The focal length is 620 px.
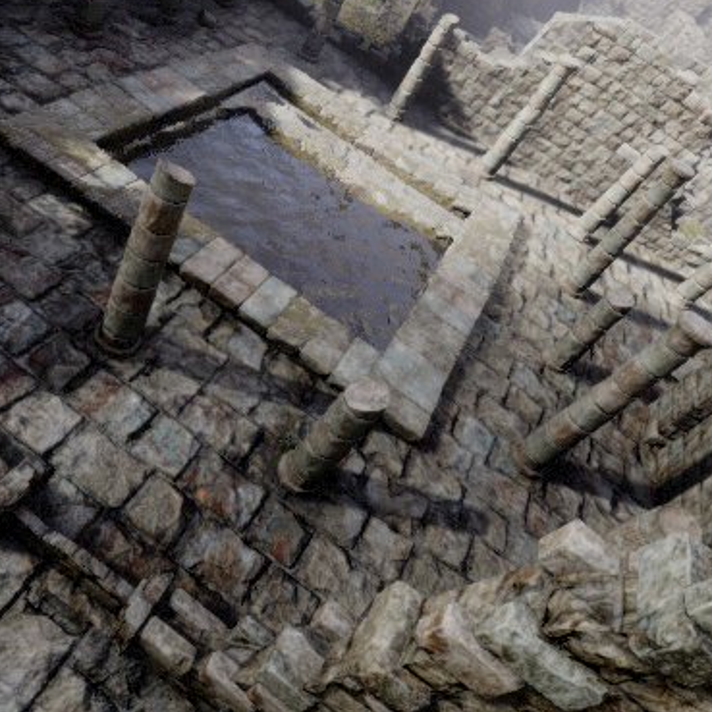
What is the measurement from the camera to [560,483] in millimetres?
12382

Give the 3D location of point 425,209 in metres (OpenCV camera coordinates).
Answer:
(1.84, -4.13, 17.29)

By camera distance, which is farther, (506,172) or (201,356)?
(506,172)

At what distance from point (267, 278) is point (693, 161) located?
15515 millimetres

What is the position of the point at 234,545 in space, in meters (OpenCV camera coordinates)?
(-1.65, 2.48, 8.23)

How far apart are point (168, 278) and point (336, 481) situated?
14.7ft

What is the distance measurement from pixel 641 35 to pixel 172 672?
105 ft

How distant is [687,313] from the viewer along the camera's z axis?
31.9ft

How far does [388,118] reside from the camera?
19632mm

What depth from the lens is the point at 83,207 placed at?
10.6 meters

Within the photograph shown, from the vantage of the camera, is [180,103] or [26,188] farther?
[180,103]

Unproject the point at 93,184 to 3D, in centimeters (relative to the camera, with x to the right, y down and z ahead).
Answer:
(-486, -318, 1067)

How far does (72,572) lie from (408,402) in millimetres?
6162

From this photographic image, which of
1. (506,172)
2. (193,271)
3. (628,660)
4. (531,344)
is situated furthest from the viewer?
(506,172)

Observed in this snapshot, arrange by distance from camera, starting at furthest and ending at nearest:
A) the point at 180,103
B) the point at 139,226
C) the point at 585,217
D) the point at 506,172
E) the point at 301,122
the point at 506,172, the point at 585,217, the point at 301,122, the point at 180,103, the point at 139,226

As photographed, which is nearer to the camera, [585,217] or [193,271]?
[193,271]

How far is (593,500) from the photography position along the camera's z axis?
12562mm

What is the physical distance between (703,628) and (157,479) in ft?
21.1

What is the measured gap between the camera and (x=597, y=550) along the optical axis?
166 inches

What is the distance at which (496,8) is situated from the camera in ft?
126

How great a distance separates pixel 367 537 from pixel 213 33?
51.5 ft

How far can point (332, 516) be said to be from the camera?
9.28 metres

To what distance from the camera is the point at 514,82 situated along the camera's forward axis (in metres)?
20.4
